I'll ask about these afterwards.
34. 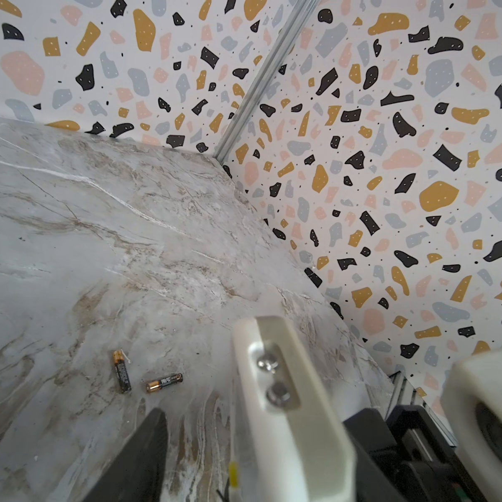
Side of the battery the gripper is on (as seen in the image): right
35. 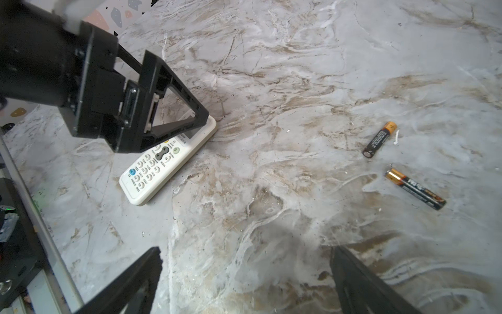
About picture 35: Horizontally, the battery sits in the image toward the right.
